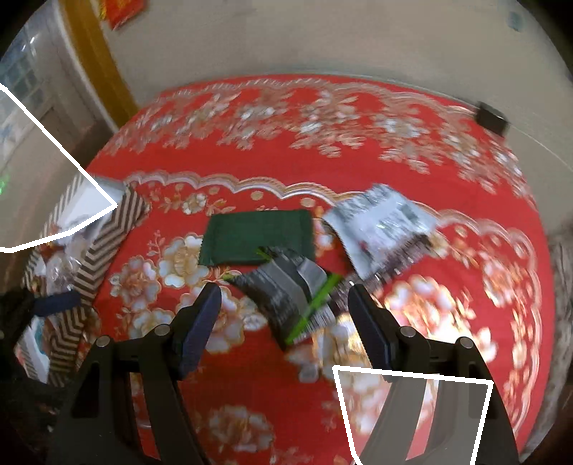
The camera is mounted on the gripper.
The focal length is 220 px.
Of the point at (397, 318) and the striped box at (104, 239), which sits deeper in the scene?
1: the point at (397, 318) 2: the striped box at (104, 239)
2
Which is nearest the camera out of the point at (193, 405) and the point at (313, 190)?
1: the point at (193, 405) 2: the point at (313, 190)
1
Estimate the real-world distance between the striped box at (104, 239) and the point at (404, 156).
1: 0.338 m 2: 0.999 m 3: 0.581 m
1
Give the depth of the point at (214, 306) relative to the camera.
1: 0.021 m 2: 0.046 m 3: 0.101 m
3
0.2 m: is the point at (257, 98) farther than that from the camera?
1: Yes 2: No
1
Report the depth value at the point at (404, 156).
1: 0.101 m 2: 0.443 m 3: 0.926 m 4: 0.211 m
4
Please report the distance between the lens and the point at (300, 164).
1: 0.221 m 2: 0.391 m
1
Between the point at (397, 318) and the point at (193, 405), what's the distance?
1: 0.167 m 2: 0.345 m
1
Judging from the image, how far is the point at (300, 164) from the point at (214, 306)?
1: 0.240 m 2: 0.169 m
2
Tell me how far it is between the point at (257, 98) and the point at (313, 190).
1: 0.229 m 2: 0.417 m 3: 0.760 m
1
